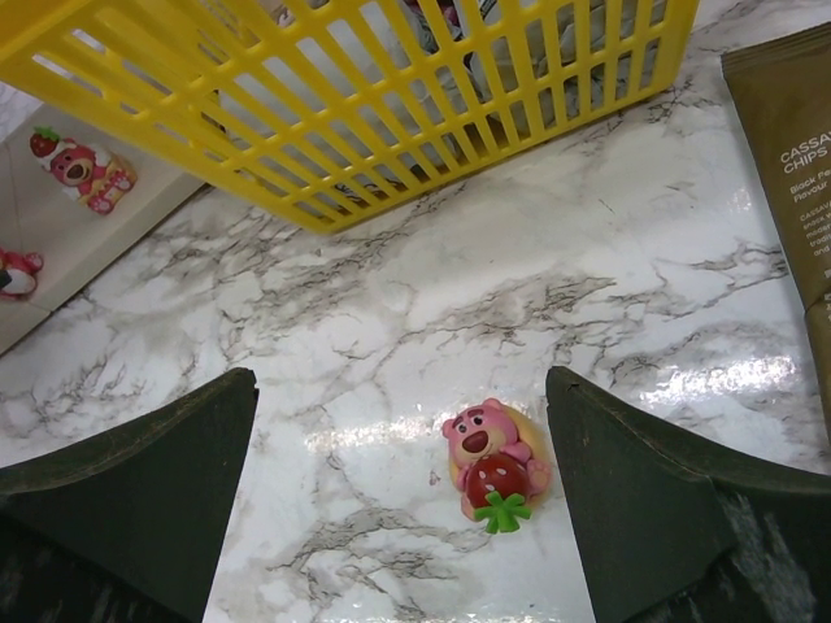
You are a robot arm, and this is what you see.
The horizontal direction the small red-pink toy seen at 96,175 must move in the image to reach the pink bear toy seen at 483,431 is right.
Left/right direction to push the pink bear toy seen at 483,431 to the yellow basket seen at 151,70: left.
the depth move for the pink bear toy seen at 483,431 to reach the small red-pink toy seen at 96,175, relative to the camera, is farther
